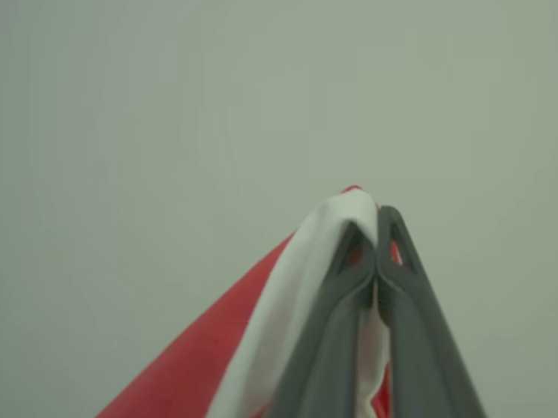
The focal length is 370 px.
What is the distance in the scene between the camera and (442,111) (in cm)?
48.6

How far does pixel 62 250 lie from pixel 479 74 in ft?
2.114

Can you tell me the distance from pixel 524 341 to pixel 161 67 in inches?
26.20

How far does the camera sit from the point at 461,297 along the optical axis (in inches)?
20.40

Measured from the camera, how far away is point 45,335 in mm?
617

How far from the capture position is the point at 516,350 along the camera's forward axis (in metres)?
0.516

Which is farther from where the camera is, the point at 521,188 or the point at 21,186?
the point at 21,186

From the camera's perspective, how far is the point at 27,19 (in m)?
0.565

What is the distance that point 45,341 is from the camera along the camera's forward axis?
0.618 metres

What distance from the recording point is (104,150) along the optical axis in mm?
572

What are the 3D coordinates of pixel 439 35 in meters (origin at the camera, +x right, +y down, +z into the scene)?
(0.217, -0.240, 0.475)

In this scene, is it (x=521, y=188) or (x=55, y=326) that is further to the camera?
(x=55, y=326)

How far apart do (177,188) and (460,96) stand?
1.373ft

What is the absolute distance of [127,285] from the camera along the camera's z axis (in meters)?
0.594

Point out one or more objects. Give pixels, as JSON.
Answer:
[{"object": "clothing", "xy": [237, 357]}]

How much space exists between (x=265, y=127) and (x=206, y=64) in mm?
116

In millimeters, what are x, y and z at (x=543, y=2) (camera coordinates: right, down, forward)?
(358, -286, 442)
